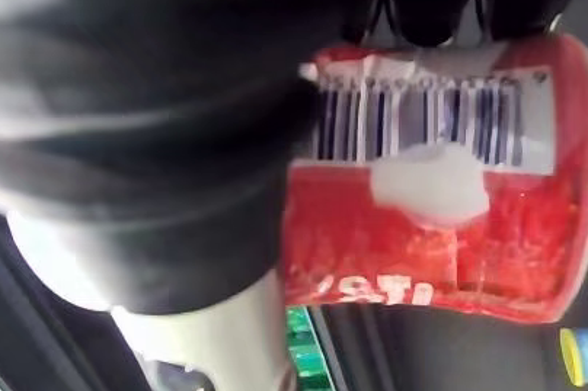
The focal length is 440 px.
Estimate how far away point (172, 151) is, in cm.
5.4
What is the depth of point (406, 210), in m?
0.086
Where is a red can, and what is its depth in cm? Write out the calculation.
Location: (457, 204)
Edge pixels: (438, 305), (458, 50)
Apparent span = √((458 - 438)² + (305 - 50)²) = 256 px
Actual span ≈ 5.2 cm
Depth = focal length × actual span / apparent span = 440 × 5.2 / 256 = 8.9 cm
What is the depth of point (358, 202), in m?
0.088
